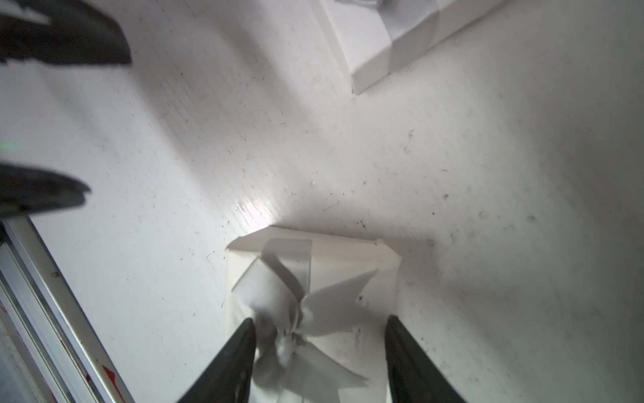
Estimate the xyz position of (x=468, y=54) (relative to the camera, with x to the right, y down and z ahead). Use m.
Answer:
(0.075, -0.068, 0.114)

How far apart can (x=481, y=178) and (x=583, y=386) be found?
0.359ft

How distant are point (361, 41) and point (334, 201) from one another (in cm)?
7.4

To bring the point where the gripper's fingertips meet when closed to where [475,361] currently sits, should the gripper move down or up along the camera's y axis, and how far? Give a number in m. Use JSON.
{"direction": "down", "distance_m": 0.032}

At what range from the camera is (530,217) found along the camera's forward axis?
114 millimetres

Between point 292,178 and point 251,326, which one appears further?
point 292,178

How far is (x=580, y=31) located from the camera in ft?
0.34

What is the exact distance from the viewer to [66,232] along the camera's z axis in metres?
0.18

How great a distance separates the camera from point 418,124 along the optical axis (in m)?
0.12

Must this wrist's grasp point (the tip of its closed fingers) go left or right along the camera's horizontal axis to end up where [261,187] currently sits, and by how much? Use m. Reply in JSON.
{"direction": "left", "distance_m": 0.038}

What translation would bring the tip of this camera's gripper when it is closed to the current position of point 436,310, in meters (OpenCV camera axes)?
(0.064, 0.007, 0.031)

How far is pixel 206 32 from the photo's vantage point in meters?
0.14

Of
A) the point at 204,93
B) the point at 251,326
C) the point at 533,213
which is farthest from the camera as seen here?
the point at 204,93

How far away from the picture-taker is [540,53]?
108mm

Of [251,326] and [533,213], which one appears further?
[533,213]

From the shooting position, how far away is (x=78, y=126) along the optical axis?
0.17 meters

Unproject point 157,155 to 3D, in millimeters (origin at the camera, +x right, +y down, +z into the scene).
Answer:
(-113, -28, 157)

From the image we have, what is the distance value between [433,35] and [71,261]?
0.29 metres

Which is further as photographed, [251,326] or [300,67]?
[300,67]

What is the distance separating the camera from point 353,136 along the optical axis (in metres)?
0.13

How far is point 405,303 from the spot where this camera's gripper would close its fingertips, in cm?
5.9

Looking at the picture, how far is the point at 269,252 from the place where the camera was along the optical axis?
92mm

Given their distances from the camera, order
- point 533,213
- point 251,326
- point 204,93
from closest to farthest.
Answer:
point 251,326 → point 533,213 → point 204,93

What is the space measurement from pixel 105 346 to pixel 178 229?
4.70 inches

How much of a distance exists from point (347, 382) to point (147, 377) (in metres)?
0.17

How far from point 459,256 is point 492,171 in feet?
0.15

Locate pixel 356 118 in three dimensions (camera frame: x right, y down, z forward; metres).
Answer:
(0.020, -0.042, 0.127)
